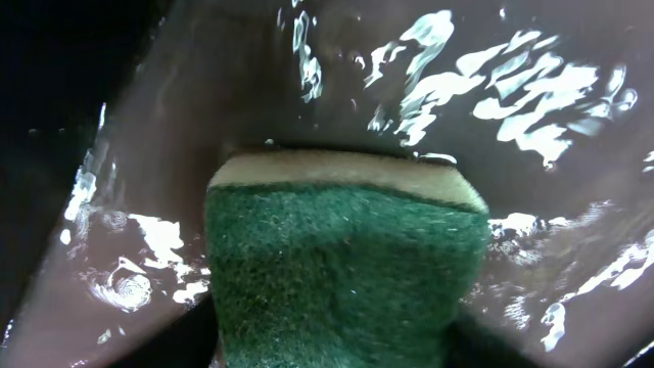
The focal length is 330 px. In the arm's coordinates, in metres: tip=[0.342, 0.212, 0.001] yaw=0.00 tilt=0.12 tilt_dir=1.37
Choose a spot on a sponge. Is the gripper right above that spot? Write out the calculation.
Sponge: pixel (348, 233)
Going straight down, the gripper lands at: (325, 302)
Offset right in the picture: about 0.005 m
Offset up in the picture: about 0.031 m
Picture right, in the arm's axes = (cos(yaw), sin(yaw)) = (cos(0.00), sin(0.00)) = (1.000, 0.000)
Picture up, in the arm's axes = (-sin(yaw), cos(yaw)) = (0.000, 1.000)
Move = offset right * picture right + offset up * picture up = 0.005 * (1.000, 0.000) + 0.031 * (0.000, 1.000) = (0.005, 0.031) m
New position = tip + move = (0.342, 0.212) + (0.005, 0.031) = (0.347, 0.243) m
Distance to move = sqrt(0.005^2 + 0.031^2) = 0.031 m
Lined up (within 0.02 m)? 0.031 >= 0.02, so no
